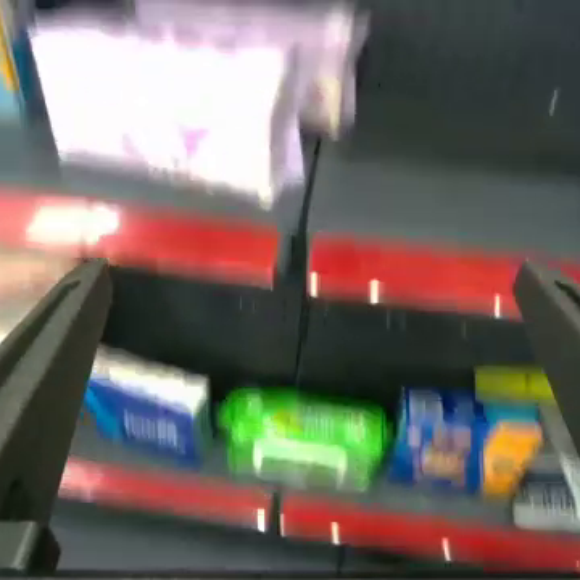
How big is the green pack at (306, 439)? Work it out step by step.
True span: about 19.2 cm
Opposite edges: (220, 425), (382, 453)
Apparent span = sqrt((382 - 220)^2 + (453 - 425)^2) = 164 px
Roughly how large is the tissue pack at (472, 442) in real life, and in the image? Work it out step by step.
True span: about 16.1 cm
Opposite edges: (398, 431), (535, 452)
Apparent span = sqrt((535 - 398)^2 + (452 - 431)^2) = 139 px
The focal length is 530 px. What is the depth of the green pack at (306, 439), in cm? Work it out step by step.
Distance from the camera = focal length * true span / apparent span = 530 * 19.2 / 164 = 62.0 cm
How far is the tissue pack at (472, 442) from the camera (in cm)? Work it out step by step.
Distance from the camera = focal length * true span / apparent span = 530 * 16.1 / 139 = 61.4 cm
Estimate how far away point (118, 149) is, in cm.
42.0
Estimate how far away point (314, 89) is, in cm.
49.6
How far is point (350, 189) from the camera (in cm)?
44.5
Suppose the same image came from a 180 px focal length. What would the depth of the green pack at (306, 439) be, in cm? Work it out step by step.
Distance from the camera = focal length * true span / apparent span = 180 * 19.2 / 164 = 21.1 cm
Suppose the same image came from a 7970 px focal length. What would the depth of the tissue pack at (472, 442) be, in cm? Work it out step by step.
Distance from the camera = focal length * true span / apparent span = 7970 * 16.1 / 139 = 923.1 cm
